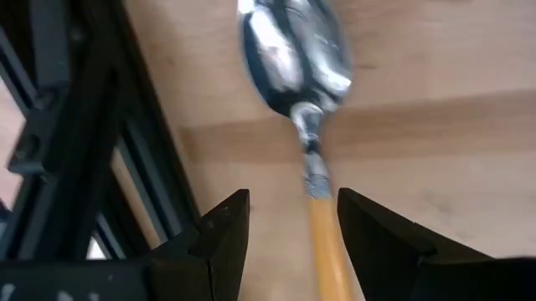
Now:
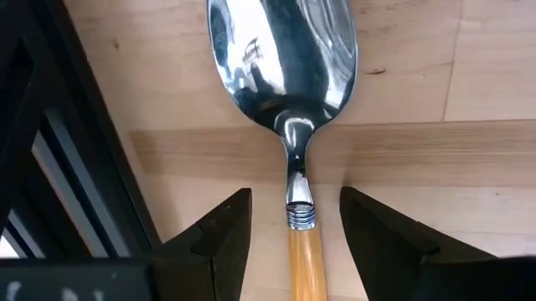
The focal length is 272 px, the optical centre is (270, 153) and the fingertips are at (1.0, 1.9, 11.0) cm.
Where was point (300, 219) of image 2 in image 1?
[318, 190]
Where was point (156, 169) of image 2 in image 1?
[198, 158]
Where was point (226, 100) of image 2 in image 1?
[254, 97]
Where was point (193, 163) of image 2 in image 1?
[228, 150]
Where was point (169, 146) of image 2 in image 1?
[209, 138]
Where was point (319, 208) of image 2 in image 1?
[334, 181]
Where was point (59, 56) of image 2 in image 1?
[134, 74]
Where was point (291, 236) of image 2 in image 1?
[311, 205]
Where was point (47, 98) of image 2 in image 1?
[126, 104]
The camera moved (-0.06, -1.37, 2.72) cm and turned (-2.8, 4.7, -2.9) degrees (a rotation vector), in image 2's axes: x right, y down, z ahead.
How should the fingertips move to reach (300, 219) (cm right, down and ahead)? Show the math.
Match in image 1: (318, 190)
Lens distortion: small
With the camera's turn undone = (318, 190) rotated by (2.8, -4.7, 2.9) degrees = (294, 178)
Disparity in y = 178 - 219 = -41 px
Pixels from centre = 178 - 153 = 25 px
Depth = (focal length * move down - pixels from centre * move ahead) / disparity = (272 * (-1.37) - 25 * 2.72) / (-41) = (-372.64 - 68) / (-41) = -440.64 / (-41) = 10.7 cm
Right of the camera = (x - centre x) * depth / focal length = (300 - 270) * 10.7 / 272 = 1.2 cm
Down from the camera = (y - centre y) * depth / focal length = (219 - 153) * 10.7 / 272 = 2.6 cm
From the fingertips = (right, down, depth) - fingertips = (1.2, 2.6, 10.7) - (1.0, 1.9, 11.0) = (0.2, 0.7, -0.3) cm
Is that point where the fingertips would close? yes
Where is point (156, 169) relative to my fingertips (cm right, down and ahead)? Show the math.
Match in image 1: (198, 158)
Lens distortion: small
With the camera's turn undone = (198, 158) rotated by (2.8, -4.7, 2.9) degrees = (174, 140)
Disparity in y = 140 - 169 = -29 px
Pixels from centre = 140 - 153 = -13 px
Depth = (focal length * move down - pixels from centre * move ahead) / disparity = (272 * (-1.37) - (-13) * 2.72) / (-29) = (-372.64 - (-35.36)) / (-29) = -337.28 / (-29) = 11.6 cm
Right of the camera = (x - centre x) * depth / focal length = (156 - 270) * 11.6 / 272 = -4.9 cm
Down from the camera = (y - centre y) * depth / focal length = (169 - 153) * 11.6 / 272 = 0.7 cm
From the fingertips = (right, down, depth) - fingertips = (-4.9, 0.7, 11.6) - (1.0, 1.9, 11.0) = (-5.9, -1.2, 0.6) cm
Is that point where the fingertips would close? no
